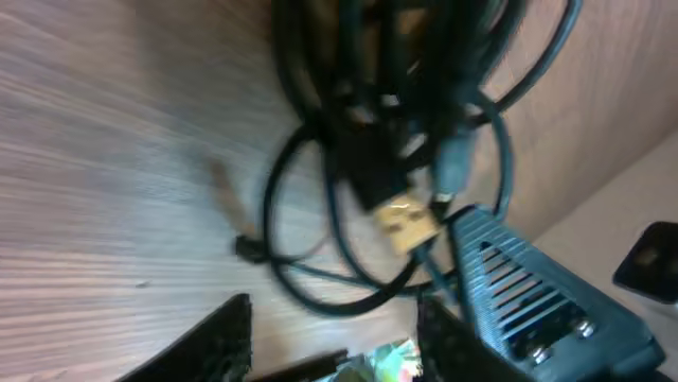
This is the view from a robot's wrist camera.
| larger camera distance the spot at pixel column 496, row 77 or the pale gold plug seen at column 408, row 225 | spot at pixel column 496, row 77 |
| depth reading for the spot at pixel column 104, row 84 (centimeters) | 9.3 |
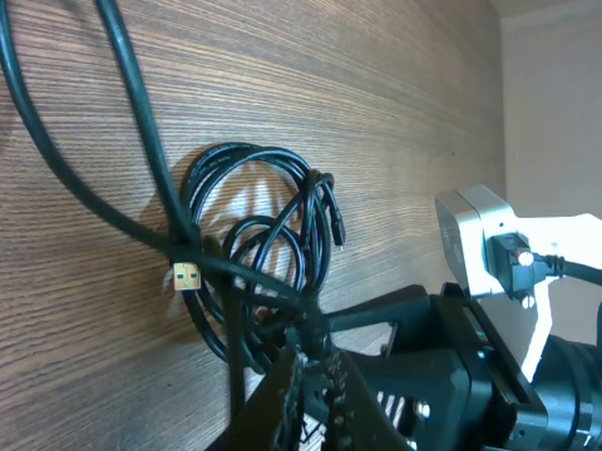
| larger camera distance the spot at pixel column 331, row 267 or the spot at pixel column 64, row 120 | spot at pixel column 331, row 267 |
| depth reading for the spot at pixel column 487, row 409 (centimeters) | 15.8 |
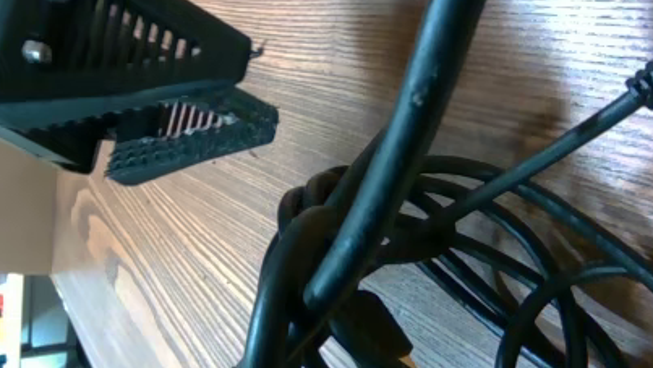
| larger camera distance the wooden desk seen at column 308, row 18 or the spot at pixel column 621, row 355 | wooden desk seen at column 308, row 18 |
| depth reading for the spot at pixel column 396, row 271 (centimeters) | 23.8 |
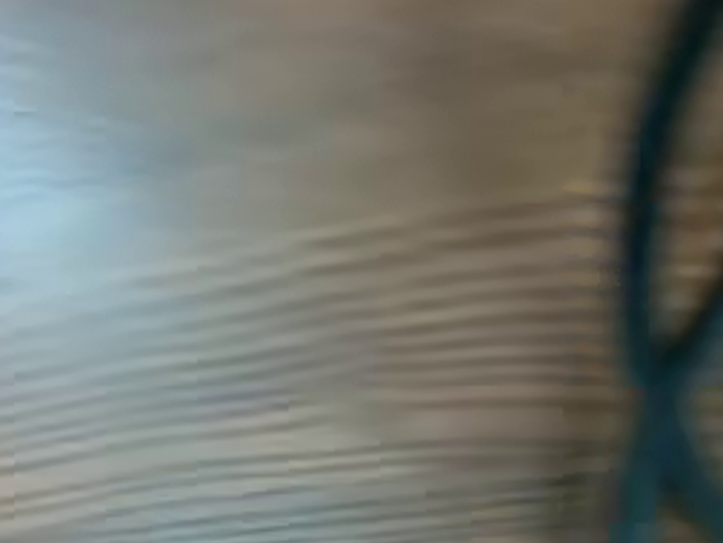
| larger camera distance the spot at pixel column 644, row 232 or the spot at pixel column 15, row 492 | spot at pixel column 15, row 492 |
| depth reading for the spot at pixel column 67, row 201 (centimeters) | 13.7 |
